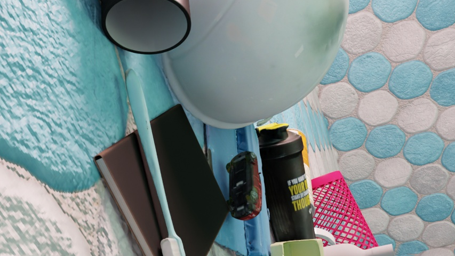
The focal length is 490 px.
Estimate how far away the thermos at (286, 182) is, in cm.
85.9
